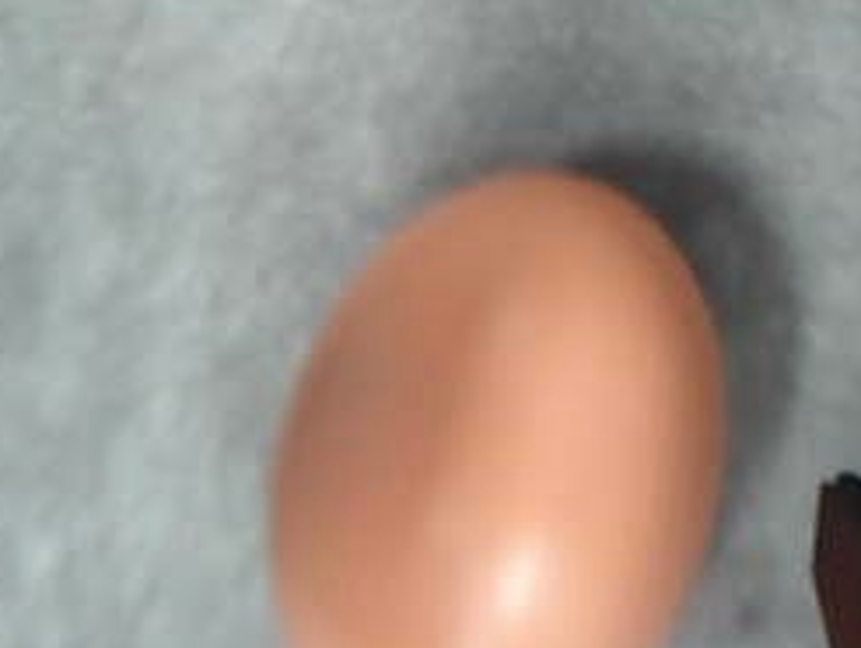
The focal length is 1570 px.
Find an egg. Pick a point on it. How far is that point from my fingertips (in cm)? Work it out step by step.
Where the fingertips would meet: at (408, 531), depth ~ 12.3 cm
Egg: at (502, 471), depth ~ 14.6 cm
Forward = object depth - fingertip depth = 14.6 - 12.3 = 2.3 cm
Right of the fingertips ~ 0.9 cm
Down from the fingertips ~ 0.0 cm
Distance = sqrt(forward**2 + right**2 + down**2) = sqrt(2.3**2 + 0.9**2 + 0.0**2) = 2.5 cm
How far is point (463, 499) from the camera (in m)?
0.15
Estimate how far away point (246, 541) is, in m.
0.18
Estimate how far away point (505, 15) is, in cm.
19.1
